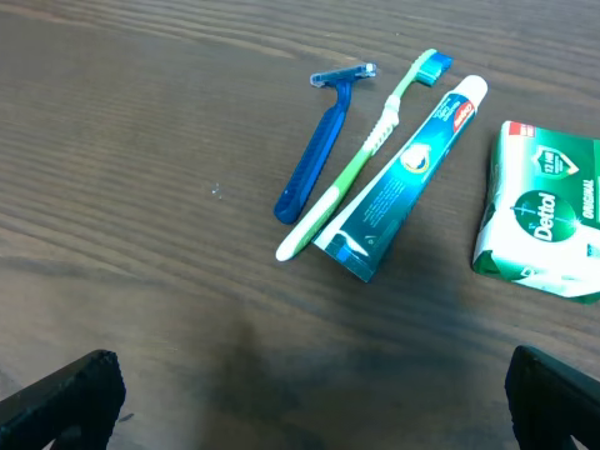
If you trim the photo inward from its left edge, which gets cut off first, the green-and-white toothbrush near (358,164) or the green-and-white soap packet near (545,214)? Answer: the green-and-white toothbrush
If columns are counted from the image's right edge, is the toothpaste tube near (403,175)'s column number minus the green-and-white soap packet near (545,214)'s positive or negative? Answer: positive
